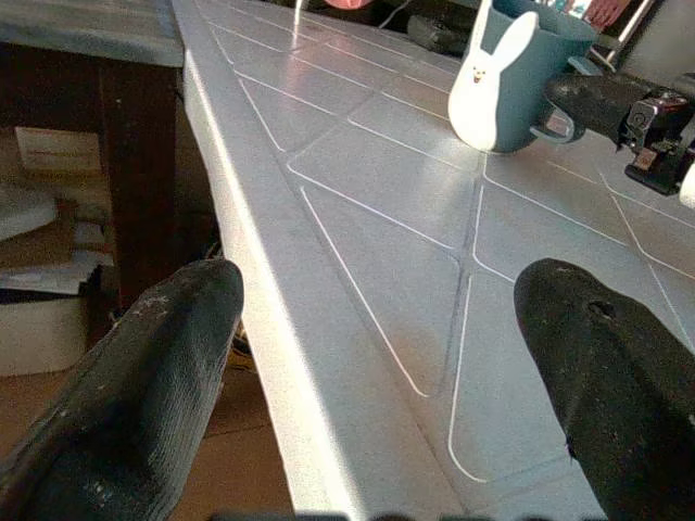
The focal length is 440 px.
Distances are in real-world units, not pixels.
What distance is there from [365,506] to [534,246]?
0.589 feet

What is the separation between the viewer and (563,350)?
0.082 m

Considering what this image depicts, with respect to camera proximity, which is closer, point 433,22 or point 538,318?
point 538,318

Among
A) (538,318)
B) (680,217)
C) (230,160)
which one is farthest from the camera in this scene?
(680,217)

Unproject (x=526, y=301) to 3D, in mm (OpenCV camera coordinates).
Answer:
(39, 9, 99)

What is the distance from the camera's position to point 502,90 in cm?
29.8

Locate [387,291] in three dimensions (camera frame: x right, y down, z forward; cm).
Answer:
(1.4, 1.2, 17.6)

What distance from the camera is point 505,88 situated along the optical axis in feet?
0.972

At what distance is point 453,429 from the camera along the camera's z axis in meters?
0.132

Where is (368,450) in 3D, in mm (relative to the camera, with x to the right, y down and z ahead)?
(5, 51, 120)

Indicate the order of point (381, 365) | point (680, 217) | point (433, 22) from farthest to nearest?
point (433, 22)
point (680, 217)
point (381, 365)

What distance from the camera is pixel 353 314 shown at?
16.0cm

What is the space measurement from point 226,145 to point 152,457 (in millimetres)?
204

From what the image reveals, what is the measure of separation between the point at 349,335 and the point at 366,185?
0.381 feet

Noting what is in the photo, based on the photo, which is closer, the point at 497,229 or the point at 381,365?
the point at 381,365

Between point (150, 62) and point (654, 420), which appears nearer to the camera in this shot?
point (654, 420)

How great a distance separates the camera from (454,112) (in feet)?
1.094

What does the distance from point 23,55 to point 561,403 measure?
17.15 inches

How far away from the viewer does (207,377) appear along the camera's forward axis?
0.271 feet

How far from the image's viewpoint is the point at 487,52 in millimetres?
294

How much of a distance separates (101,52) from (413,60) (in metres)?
0.344

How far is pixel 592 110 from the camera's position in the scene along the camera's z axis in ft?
0.842

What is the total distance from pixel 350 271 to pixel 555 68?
0.686 ft
